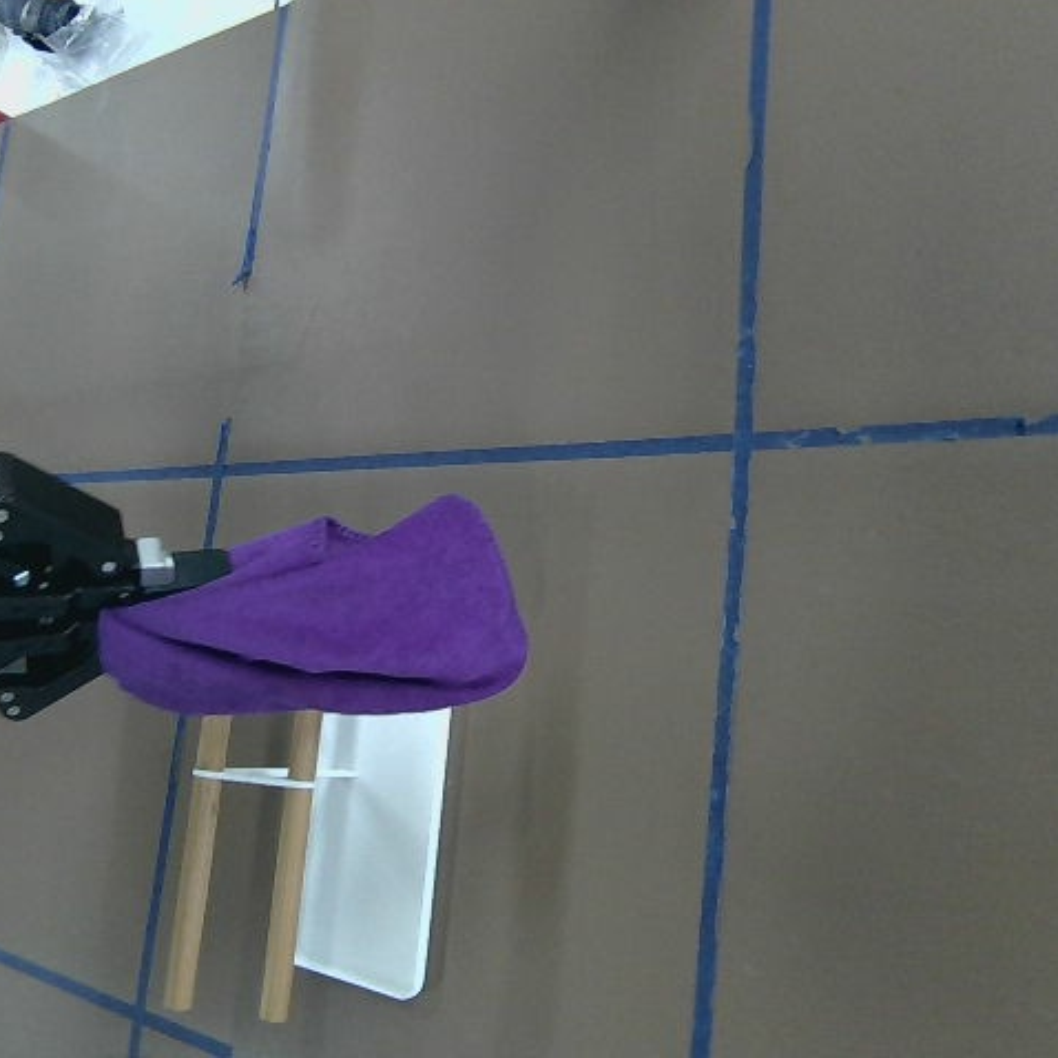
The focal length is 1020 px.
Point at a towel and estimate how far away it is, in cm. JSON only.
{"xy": [344, 620], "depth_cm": 41.6}
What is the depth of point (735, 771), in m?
0.524
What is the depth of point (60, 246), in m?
1.000
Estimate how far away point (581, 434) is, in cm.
61.5
